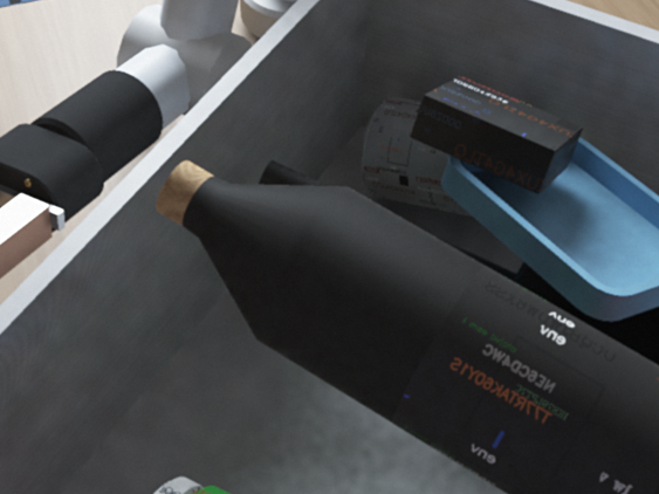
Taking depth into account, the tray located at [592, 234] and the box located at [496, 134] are 8.6 cm apart.
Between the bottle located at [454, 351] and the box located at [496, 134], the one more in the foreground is the bottle.
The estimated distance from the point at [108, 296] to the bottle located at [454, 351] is 23.8 cm.
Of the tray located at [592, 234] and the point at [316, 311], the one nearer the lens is the point at [316, 311].
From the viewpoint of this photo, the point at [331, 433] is 77.7 cm away.
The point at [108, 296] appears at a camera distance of 70.2 cm.
